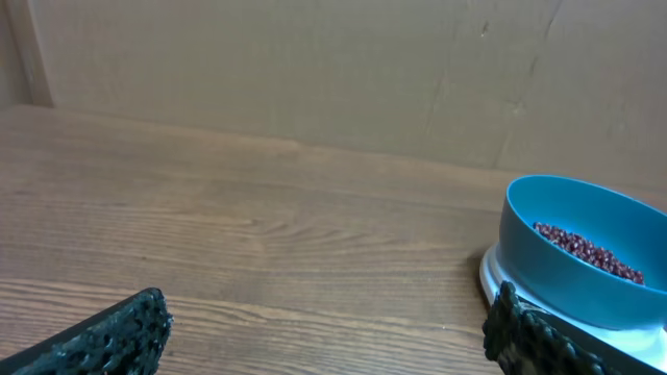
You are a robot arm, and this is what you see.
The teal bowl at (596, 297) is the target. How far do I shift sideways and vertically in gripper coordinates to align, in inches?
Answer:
right 7.7 / down 4.3
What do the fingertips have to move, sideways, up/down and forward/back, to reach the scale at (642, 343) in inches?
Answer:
right 10.0 / down 6.5 / forward 4.8
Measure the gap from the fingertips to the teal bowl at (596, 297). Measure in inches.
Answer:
10.0
